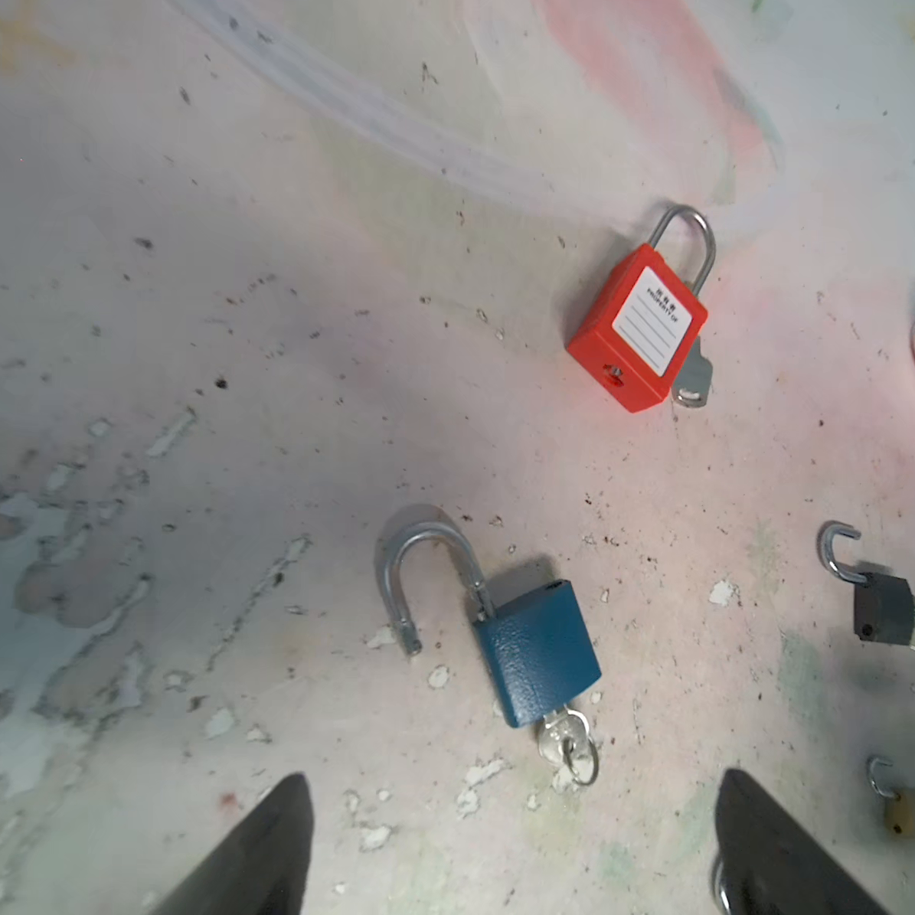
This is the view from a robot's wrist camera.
Which vertical line of a 3x3 composition grid lies farther from the red padlock at pixel column 633, row 342: left or right?

Left

From the camera's view, which way should the gripper move to get away from the red padlock at pixel column 633, row 342: right or left?

Left

In a Cartesian frame with y pointing up over the image, would subtracting the y of the blue padlock at pixel column 537, row 648 from the y of the red padlock at pixel column 633, row 342 give a negative or positive number?

Positive

